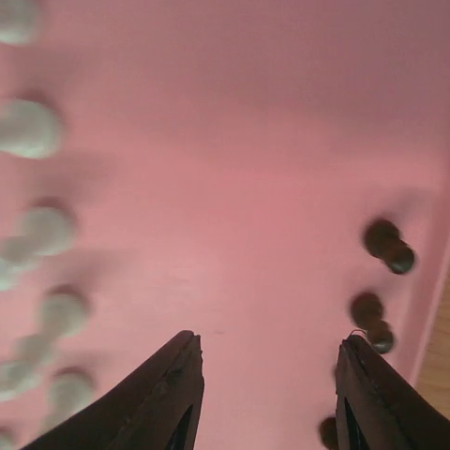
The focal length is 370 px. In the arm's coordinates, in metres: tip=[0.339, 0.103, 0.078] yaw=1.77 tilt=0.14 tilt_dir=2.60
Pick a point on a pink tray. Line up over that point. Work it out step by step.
Pink tray: at (244, 133)
Spot straight below the gripper: (259, 253)
Gap right in the picture ≈ -0.005 m
Gap up in the picture ≈ 0.050 m
Picture right, in the arm's axes = (cos(yaw), sin(yaw)) = (cos(1.77), sin(1.77)) = (-0.198, 0.980)
Picture up, in the arm's axes = (-sin(yaw), cos(yaw)) = (-0.980, -0.198)
Move = gap right × picture right + gap up × picture up = -0.005 × (-0.198, 0.980) + 0.050 × (-0.980, -0.198) = (-0.048, -0.015) m
Target = tip + move = (0.339, 0.103) + (-0.048, -0.015) = (0.291, 0.088) m
Distance to move = √((-0.048)² + (-0.015)²) = 0.050 m
Lined up to begin with (within 0.02 m)? 0.050 ≥ 0.02, so no
